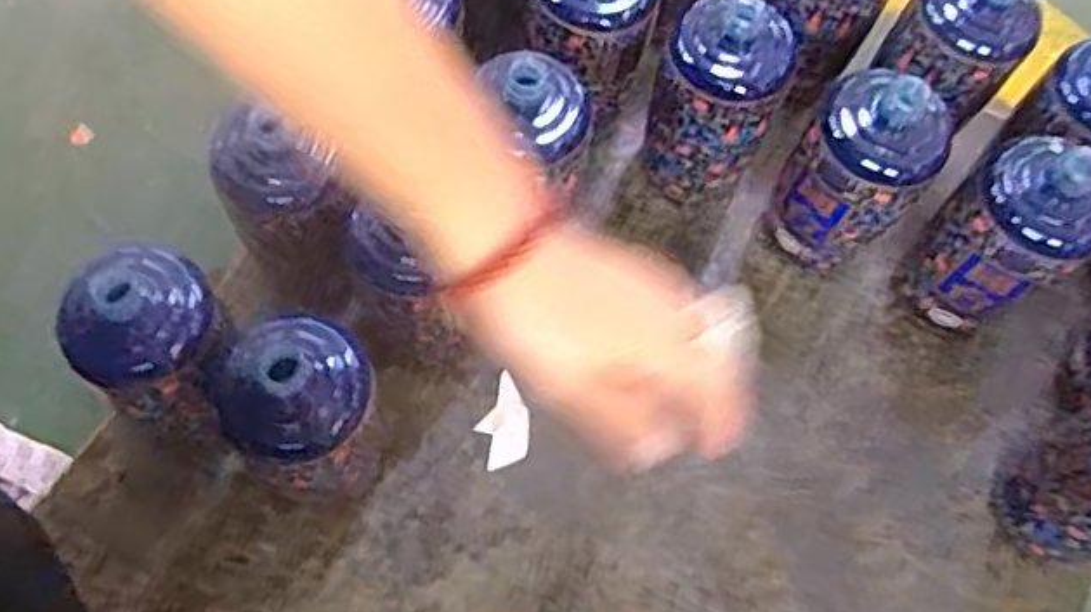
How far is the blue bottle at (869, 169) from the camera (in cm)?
67.7
